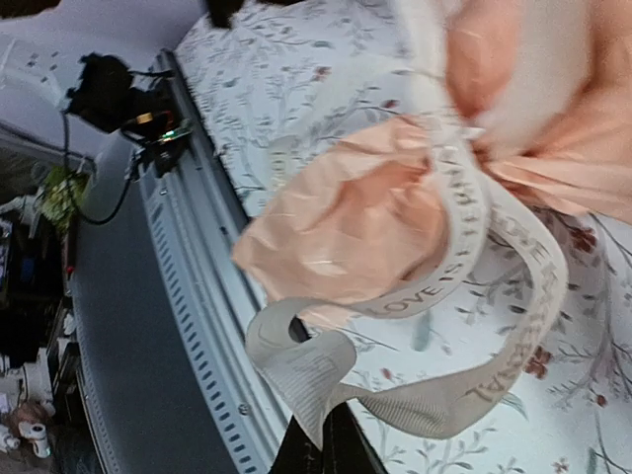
Prompt: Is the spot at pixel (148, 268) in front of the spot at pixel (371, 320), as seen from the camera? Return a boolean.
Response: False

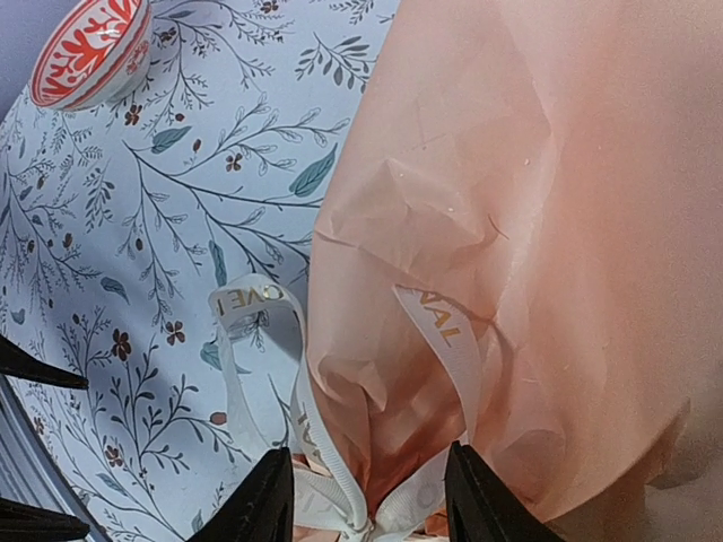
Prompt: Is the spot at pixel (505, 494) in front of the spot at pixel (250, 459), as seen from the camera? Return a boolean.
Response: True

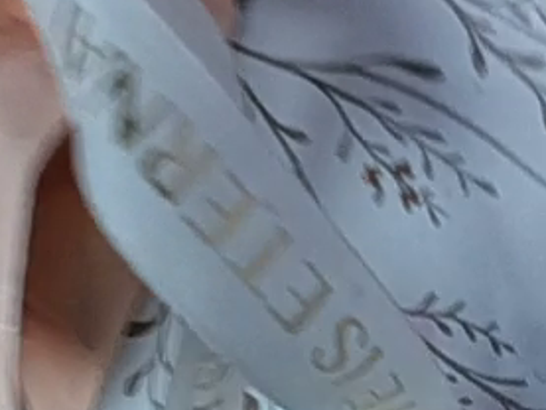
Prompt: Is the spot at pixel (312, 274) in front of the spot at pixel (440, 328), as seen from the camera? Return a boolean.
Response: True

